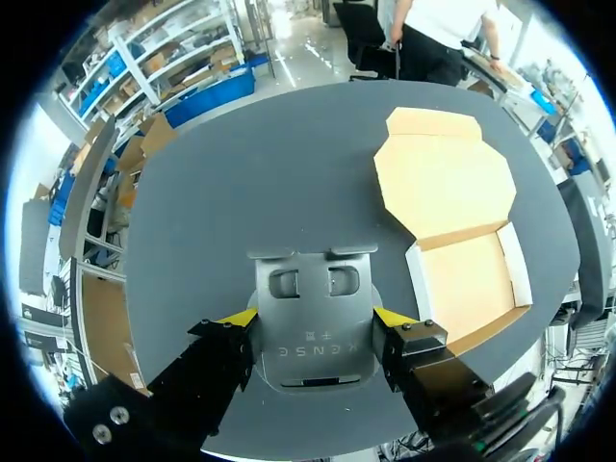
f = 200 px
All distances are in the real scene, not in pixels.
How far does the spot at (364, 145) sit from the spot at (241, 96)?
204.8 centimetres

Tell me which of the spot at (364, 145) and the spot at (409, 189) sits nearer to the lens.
the spot at (409, 189)

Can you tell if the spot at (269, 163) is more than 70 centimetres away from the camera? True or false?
false

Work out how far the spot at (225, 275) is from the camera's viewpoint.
26.3 centimetres

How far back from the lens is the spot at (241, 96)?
162.4 centimetres

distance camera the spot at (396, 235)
26.4 centimetres

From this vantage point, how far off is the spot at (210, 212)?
30.1 centimetres

